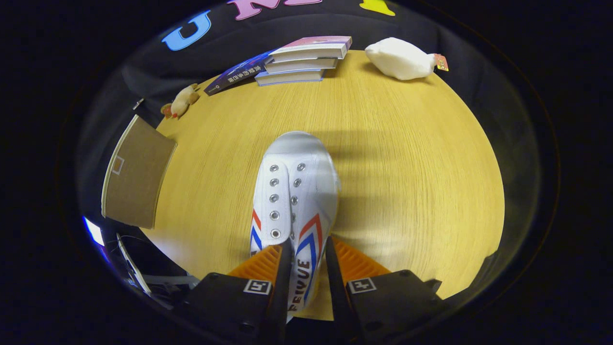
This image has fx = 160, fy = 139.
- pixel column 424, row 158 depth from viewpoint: 0.169 meters
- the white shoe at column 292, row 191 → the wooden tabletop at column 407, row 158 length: 0.154 meters
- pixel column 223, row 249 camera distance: 0.176 meters
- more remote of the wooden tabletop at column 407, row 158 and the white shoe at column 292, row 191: the wooden tabletop
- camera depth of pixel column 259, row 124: 0.264 meters
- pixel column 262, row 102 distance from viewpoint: 0.297 meters
